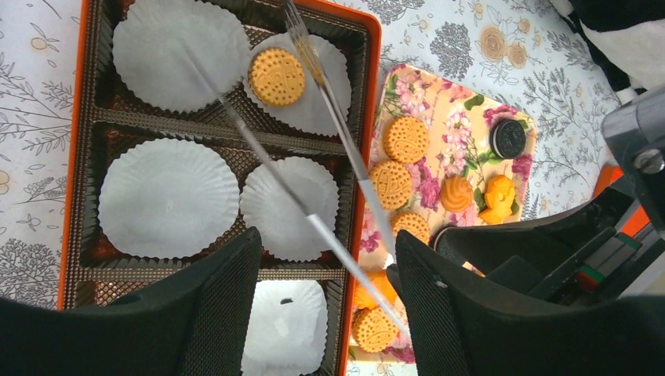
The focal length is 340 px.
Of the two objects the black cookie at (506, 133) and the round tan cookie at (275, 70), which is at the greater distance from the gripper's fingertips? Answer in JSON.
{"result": "black cookie"}

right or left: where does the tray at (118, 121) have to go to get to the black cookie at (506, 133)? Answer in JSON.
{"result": "right"}

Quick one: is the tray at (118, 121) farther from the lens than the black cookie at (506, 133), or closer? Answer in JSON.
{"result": "closer"}

